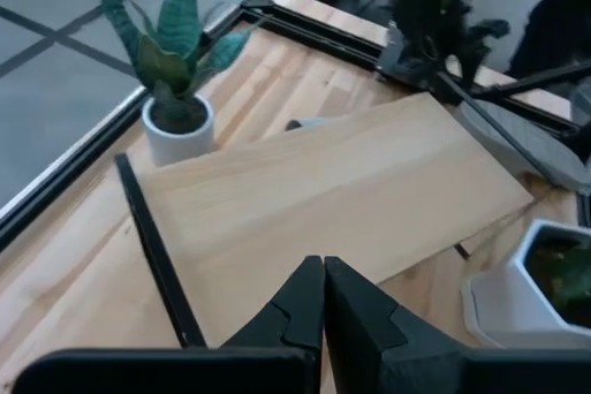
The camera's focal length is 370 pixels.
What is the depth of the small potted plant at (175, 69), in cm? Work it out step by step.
Physical span ~ 12.6 cm
Edges: (139, 81), (242, 47)
Apparent span = sqrt((242 - 139)**2 + (81 - 47)**2) = 108 px
Depth = focal length * physical span / apparent span = 370 * 12.6 / 108 = 43.2 cm
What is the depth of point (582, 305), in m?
0.377
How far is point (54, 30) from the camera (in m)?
2.057
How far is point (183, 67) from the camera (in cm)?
40.9
